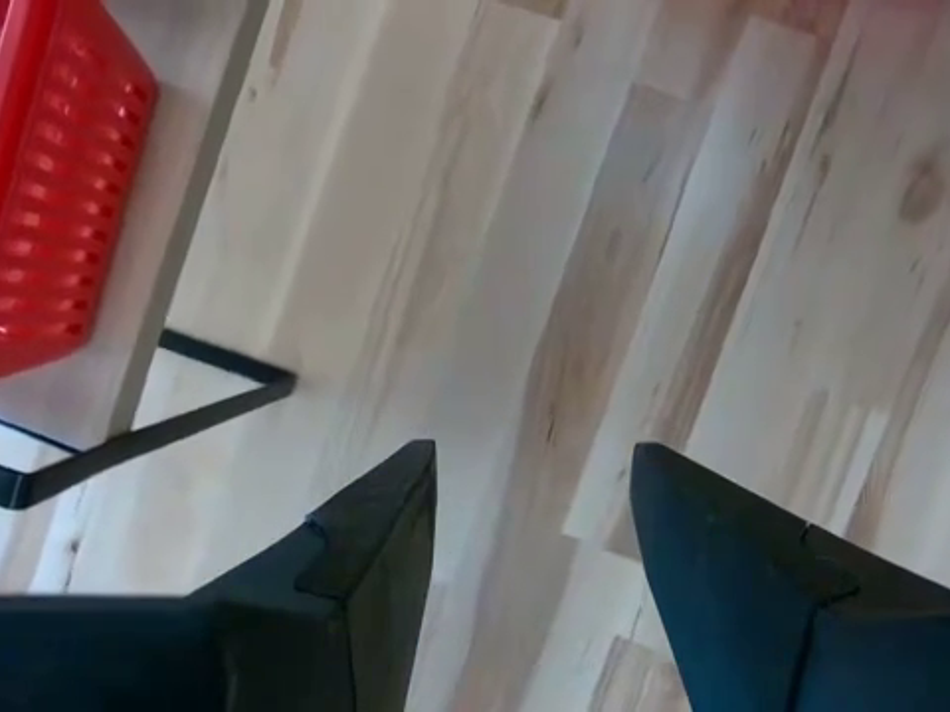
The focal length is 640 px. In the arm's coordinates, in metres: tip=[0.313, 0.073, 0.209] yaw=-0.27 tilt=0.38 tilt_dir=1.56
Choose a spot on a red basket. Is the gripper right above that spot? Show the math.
Red basket: at (4, 88)
Spot straight below the gripper: (552, 406)
Offset right in the picture ≈ -0.113 m
Offset up in the picture ≈ 0.077 m
Picture right, in the arm's axes = (cos(yaw), sin(yaw)) = (cos(-0.27), sin(-0.27)) = (0.964, -0.267)
Picture up, in the arm's axes = (-sin(yaw), cos(yaw)) = (0.267, 0.964)
Move = offset right * picture right + offset up * picture up = -0.113 * (0.964, -0.267) + 0.077 * (0.267, 0.964) = (-0.088, 0.104) m
Target = tip + move = (0.313, 0.073) + (-0.088, 0.104) = (0.225, 0.177) m
Length of the move = sqrt((-0.088)^2 + 0.104^2) = 0.136 m
Lined up (within 0.02 m)? 0.136 >= 0.02, so no
